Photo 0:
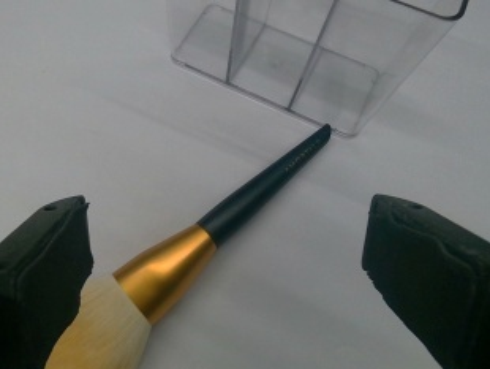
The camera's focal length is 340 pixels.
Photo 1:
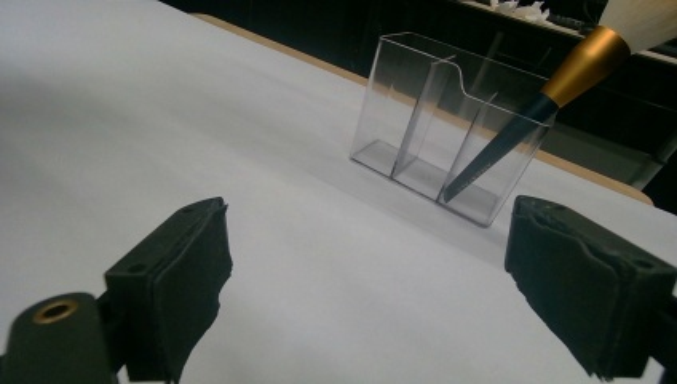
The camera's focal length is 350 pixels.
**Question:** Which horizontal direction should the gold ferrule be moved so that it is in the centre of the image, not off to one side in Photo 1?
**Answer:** left

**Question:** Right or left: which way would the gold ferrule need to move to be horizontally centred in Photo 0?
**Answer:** right

